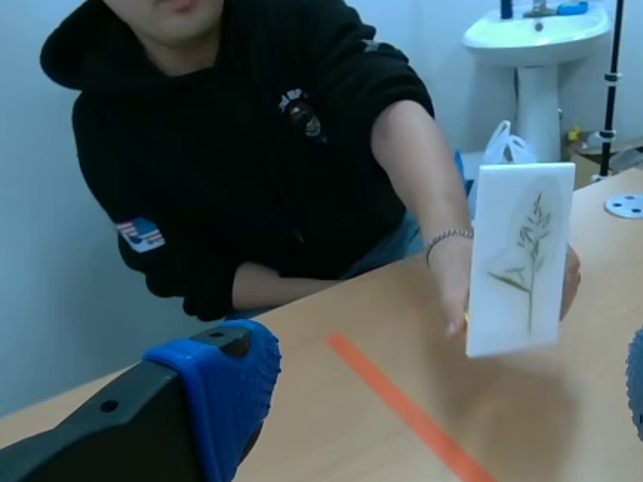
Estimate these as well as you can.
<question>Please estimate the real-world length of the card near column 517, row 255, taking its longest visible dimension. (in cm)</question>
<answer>13.7 centimeters</answer>
